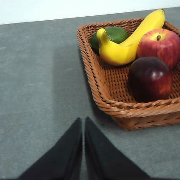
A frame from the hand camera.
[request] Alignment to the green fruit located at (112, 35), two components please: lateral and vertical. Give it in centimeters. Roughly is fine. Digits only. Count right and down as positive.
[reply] [6, -1]
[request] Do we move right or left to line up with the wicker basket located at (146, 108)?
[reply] right
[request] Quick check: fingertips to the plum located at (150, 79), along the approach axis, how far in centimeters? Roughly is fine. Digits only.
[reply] 14
